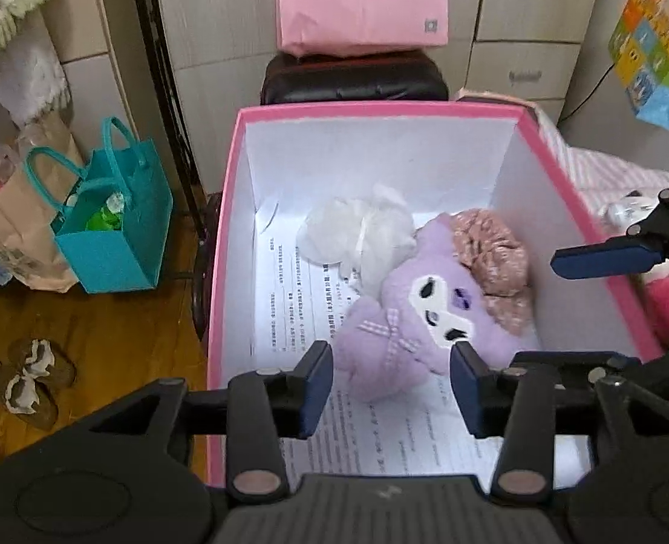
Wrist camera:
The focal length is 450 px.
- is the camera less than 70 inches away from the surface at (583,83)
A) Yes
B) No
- A
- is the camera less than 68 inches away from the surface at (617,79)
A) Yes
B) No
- A
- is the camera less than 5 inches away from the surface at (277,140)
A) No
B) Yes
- A
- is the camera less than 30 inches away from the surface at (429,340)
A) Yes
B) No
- A
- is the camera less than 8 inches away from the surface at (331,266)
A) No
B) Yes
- A
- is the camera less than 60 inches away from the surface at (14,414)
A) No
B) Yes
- B
